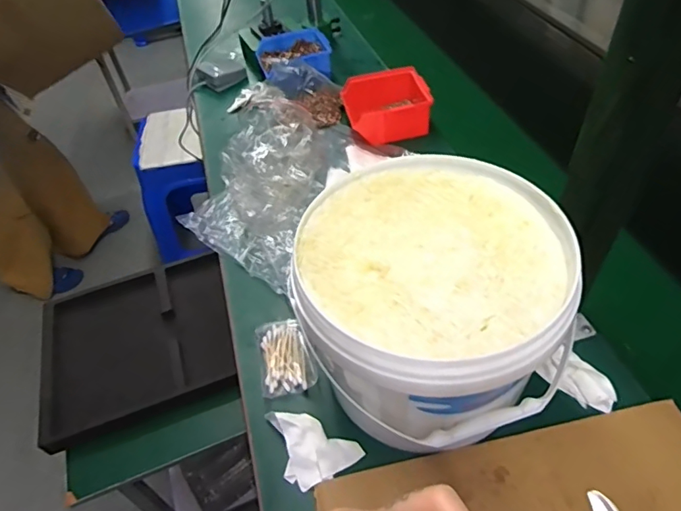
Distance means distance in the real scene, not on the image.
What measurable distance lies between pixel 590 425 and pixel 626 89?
309 mm

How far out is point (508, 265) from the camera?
40.8 centimetres

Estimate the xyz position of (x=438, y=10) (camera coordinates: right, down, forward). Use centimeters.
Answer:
(35.8, -89.5, 179.2)

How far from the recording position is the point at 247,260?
0.661m

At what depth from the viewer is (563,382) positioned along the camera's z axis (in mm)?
505

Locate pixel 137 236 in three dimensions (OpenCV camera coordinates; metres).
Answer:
(-0.806, -0.074, 1.943)

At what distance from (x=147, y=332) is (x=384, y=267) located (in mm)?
619

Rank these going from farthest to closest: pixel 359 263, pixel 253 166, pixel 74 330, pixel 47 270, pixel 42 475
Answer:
1. pixel 47 270
2. pixel 42 475
3. pixel 74 330
4. pixel 253 166
5. pixel 359 263

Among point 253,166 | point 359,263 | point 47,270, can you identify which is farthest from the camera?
point 47,270

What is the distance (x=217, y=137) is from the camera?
90.7 centimetres

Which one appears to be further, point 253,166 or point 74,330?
point 74,330

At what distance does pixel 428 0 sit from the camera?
1.773 metres

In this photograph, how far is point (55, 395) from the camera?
0.818 m

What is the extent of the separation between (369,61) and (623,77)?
801 mm

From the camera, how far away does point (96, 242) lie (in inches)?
74.31

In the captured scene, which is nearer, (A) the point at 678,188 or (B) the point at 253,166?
(B) the point at 253,166

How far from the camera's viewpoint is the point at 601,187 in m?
0.415

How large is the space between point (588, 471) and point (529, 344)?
0.629ft

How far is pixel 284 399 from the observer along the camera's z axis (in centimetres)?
52.2

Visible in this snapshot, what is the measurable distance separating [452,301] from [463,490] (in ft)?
0.621

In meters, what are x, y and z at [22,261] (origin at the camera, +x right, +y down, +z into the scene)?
(-1.085, 0.019, 1.669)

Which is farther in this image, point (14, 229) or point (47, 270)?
point (47, 270)

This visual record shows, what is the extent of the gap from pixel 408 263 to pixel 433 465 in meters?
0.199
